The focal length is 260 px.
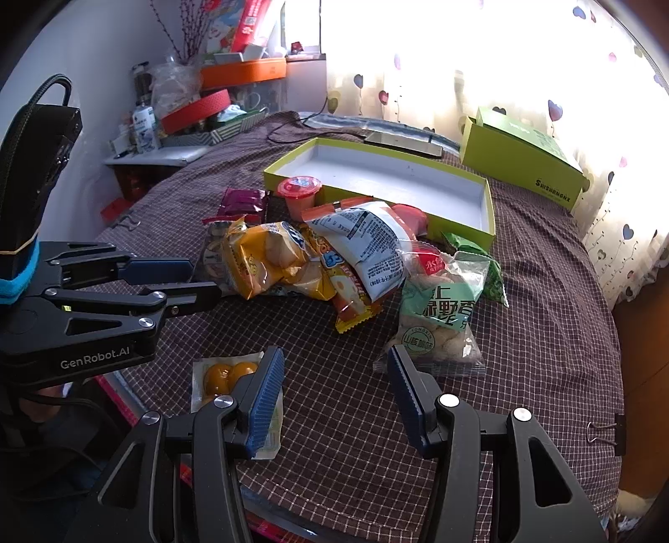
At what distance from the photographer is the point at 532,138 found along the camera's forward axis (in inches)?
13.23

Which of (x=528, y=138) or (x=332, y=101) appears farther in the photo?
(x=332, y=101)

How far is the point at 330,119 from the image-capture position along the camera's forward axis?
0.591 m

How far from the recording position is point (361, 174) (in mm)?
356

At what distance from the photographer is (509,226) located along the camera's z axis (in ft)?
0.938

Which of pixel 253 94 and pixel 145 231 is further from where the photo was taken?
pixel 253 94

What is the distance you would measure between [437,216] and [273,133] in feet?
1.460

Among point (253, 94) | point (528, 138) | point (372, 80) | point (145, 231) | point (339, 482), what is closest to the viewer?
point (339, 482)

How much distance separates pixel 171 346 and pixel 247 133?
1.840 ft

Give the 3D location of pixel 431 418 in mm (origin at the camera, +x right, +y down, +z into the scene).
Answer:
(31, 42, 69)

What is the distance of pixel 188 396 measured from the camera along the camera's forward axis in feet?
0.502

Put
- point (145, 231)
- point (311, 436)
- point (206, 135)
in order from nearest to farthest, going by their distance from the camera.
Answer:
point (311, 436), point (145, 231), point (206, 135)

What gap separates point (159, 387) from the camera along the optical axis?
15.3cm

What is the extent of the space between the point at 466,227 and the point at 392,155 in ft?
0.634

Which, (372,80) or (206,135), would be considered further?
(372,80)

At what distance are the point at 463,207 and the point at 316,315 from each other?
10.08 inches

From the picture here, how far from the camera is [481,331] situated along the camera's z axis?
19.6 centimetres

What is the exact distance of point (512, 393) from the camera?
0.152 meters

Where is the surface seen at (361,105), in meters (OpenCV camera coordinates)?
(0.083, -0.527, 0.627)

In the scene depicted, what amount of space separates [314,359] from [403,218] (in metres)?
0.153

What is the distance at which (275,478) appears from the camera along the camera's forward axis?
0.122 metres

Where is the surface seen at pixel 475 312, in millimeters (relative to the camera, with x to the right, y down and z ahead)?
(126, 26, 204)

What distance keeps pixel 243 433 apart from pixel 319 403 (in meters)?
0.098
